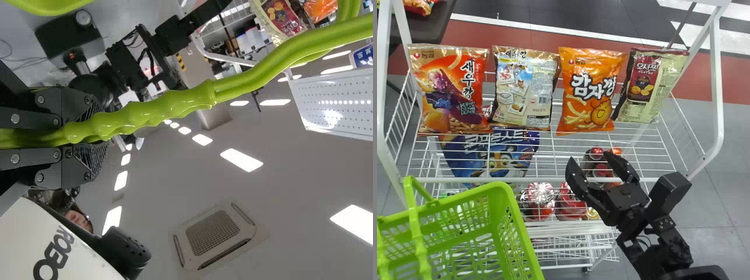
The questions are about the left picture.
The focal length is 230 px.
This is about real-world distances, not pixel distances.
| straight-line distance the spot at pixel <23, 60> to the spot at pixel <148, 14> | 1.64m |
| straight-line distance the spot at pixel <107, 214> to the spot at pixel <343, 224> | 3.22m |
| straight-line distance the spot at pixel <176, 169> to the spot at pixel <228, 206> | 1.60m |
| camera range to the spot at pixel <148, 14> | 3.05m |
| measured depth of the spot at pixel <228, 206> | 2.57m |
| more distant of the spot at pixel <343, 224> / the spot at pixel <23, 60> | the spot at pixel <23, 60> |
